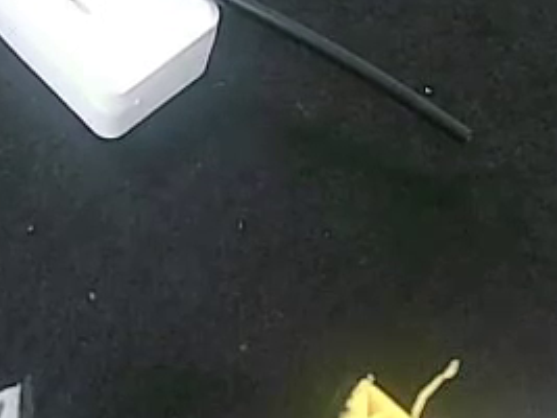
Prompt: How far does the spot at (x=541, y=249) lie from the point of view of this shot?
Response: about 20.7 centimetres

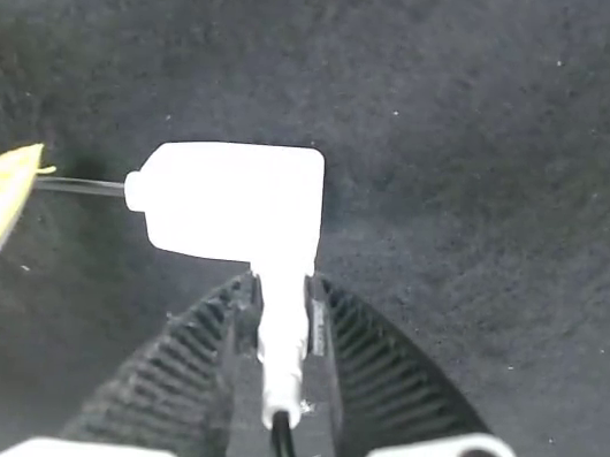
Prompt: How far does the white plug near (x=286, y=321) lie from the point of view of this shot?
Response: about 12.4 centimetres

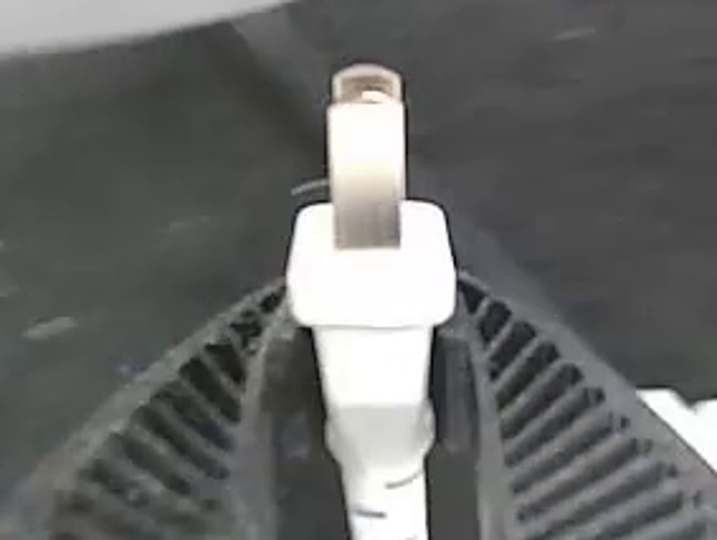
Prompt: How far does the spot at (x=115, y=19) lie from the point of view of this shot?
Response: about 7.5 centimetres

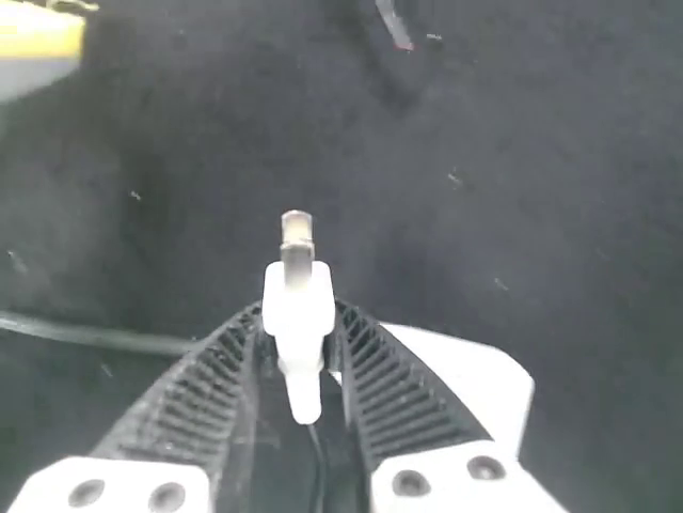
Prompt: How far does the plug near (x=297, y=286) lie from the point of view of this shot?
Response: about 12.1 centimetres

